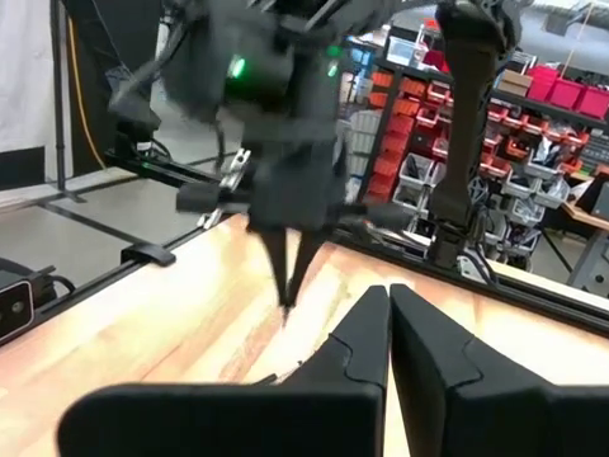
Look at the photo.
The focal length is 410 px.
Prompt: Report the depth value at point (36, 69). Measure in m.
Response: 2.285

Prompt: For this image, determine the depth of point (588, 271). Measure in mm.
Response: 2360

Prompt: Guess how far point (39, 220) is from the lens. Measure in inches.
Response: 89.0

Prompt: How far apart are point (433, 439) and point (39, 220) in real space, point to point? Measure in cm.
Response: 259.6

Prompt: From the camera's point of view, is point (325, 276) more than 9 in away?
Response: yes

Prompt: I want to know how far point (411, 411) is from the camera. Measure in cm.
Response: 7.7

